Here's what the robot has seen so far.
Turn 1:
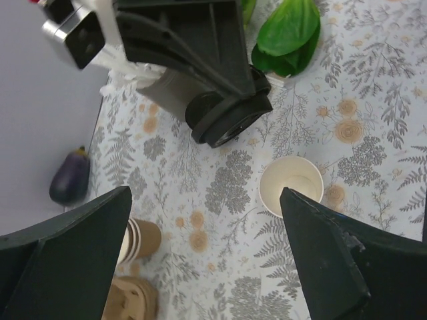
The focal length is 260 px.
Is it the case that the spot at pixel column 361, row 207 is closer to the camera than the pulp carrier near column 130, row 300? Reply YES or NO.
YES
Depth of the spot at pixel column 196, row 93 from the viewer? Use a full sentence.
The distance from the camera to the spot at pixel column 196, row 93 is 0.493m.
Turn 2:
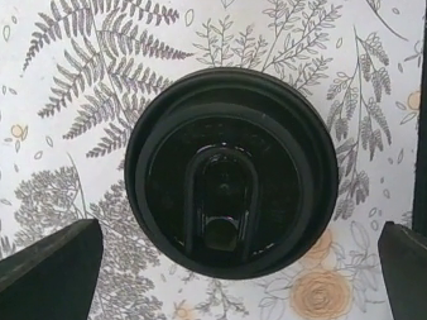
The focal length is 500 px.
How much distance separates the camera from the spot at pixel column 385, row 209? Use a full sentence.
The estimated depth of the spot at pixel column 385, row 209 from the camera is 0.292m.
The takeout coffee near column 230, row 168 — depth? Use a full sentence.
From the lens, the takeout coffee near column 230, row 168 is about 0.188m away.
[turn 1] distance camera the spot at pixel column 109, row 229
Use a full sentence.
The depth of the spot at pixel column 109, row 229 is 0.118m.
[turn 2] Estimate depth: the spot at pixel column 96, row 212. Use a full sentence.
The photo places the spot at pixel column 96, row 212 at a depth of 0.322m.
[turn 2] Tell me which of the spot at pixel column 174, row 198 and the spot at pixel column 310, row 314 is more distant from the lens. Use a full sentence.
Ranking the spot at pixel column 174, row 198 and the spot at pixel column 310, row 314 by depth, the farther comes out as the spot at pixel column 310, row 314.
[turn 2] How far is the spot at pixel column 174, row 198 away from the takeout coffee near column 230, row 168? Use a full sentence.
A straight line from the spot at pixel column 174, row 198 to the takeout coffee near column 230, row 168 would be 0.026m long.
